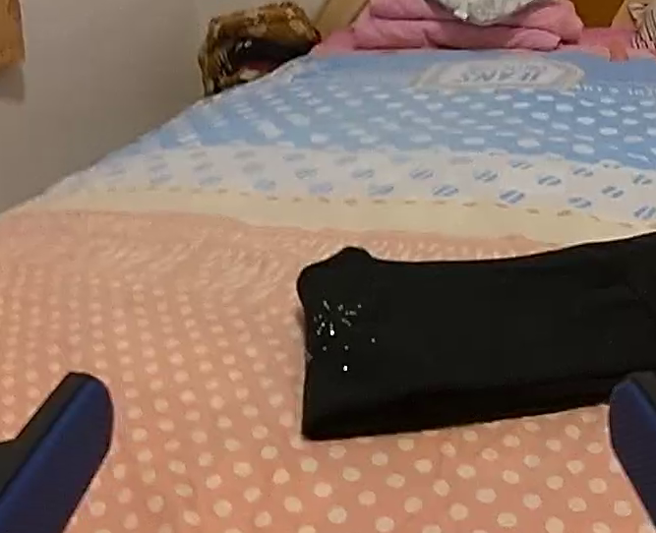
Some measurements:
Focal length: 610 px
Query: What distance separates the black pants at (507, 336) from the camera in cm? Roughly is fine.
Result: about 35 centimeters
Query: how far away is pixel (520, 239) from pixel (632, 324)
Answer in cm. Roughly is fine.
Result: about 16 centimeters
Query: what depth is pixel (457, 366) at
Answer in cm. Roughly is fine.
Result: about 33 centimeters
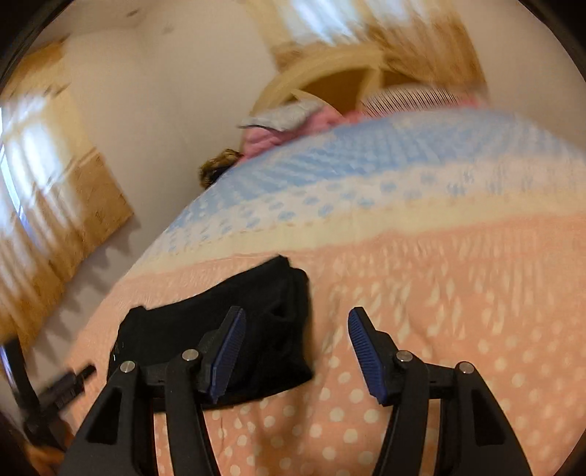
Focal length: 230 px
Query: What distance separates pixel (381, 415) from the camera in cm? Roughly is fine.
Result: about 10 centimeters
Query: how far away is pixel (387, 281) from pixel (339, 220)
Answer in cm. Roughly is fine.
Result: about 12 centimeters
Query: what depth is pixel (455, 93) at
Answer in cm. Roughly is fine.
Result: about 84 centimeters
